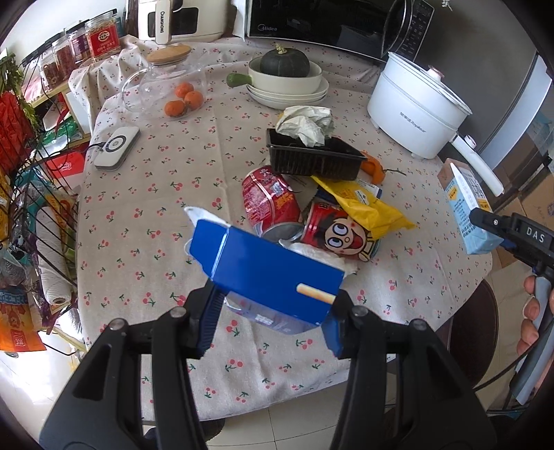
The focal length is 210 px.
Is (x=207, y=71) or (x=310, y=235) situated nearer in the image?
(x=310, y=235)

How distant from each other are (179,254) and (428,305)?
1.081 ft

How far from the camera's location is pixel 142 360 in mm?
159

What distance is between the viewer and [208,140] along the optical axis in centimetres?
31.9

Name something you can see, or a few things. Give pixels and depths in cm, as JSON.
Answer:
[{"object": "deep blue box", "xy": [267, 273], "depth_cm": 8.1}]

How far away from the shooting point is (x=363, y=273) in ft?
0.797

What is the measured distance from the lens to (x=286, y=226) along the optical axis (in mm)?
212

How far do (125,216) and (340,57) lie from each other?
0.585 metres

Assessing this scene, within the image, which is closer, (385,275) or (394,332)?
(394,332)

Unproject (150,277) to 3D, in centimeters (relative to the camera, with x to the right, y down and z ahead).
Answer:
(-13.3, 6.7, 20.8)

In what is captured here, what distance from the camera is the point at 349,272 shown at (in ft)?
0.722

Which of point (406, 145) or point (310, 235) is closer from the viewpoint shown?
point (310, 235)

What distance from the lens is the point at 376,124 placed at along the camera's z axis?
40.8 centimetres

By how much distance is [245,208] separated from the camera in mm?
254

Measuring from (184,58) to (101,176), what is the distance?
0.242 metres

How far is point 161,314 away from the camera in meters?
0.190

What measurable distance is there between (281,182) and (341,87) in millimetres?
455

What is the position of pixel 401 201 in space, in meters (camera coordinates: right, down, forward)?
(0.219, -0.027, 0.301)
